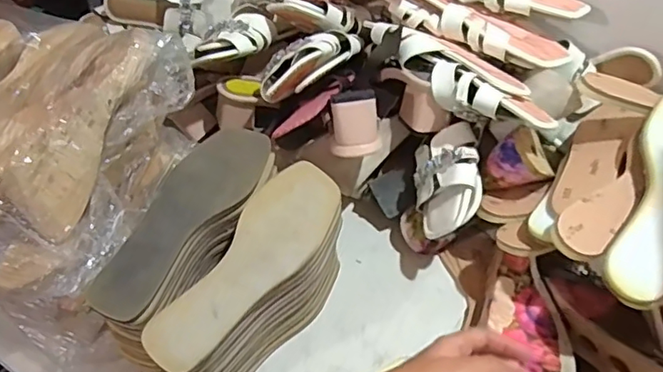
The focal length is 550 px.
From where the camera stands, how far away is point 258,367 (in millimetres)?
609

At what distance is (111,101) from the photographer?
0.50m

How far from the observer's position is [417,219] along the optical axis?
677 mm

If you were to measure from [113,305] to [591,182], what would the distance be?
490 mm

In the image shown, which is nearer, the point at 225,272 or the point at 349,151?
the point at 225,272

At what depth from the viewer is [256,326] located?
20.79 inches

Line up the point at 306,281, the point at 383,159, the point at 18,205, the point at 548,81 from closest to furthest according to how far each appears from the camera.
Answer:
the point at 18,205 → the point at 306,281 → the point at 548,81 → the point at 383,159

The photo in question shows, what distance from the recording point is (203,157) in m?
0.56

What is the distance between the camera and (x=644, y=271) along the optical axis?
485 millimetres

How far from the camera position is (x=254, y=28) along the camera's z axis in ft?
2.31

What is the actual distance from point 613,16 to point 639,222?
295mm

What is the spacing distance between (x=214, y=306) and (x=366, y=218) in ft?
1.02

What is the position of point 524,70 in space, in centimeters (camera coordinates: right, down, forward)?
(21.6, -13.0, 64.9)

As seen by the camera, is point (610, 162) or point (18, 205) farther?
point (610, 162)

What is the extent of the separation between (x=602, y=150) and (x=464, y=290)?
215 mm

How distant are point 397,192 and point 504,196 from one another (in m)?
0.13

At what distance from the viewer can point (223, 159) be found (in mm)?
564

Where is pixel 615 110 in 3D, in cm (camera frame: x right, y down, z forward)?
(33.8, -9.0, 69.8)

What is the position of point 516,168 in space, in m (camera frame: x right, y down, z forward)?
(0.194, -0.018, 0.604)

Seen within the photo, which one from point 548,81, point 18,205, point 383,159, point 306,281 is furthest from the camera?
point 383,159

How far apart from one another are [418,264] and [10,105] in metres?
0.51

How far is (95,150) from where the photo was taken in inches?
20.01
